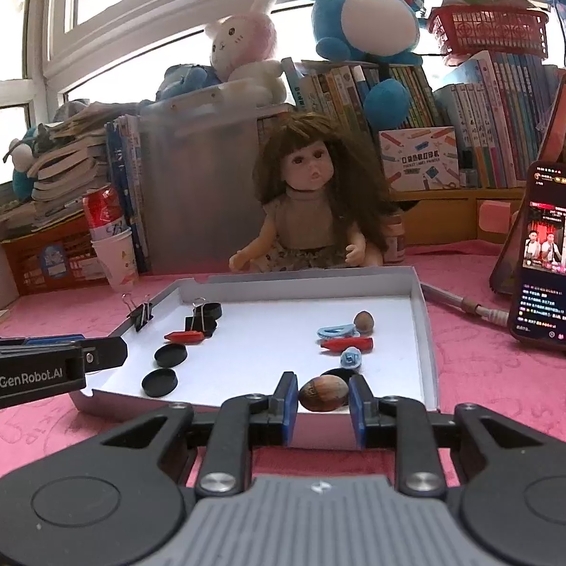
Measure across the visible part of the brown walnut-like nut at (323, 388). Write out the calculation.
True span ≈ 1.6 cm
Edges: (323, 375), (323, 412)
Span in the image = 412 − 375 = 37 px
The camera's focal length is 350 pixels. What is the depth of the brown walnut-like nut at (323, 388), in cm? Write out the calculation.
Depth = focal length × true span / span in the image = 350 × 1.6 / 37 = 15.1 cm
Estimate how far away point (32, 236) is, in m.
0.56
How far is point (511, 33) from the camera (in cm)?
39.9
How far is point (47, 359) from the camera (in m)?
0.11
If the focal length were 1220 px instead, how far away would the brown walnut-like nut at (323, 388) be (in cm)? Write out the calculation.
Depth = focal length × true span / span in the image = 1220 × 1.6 / 37 = 52.8 cm
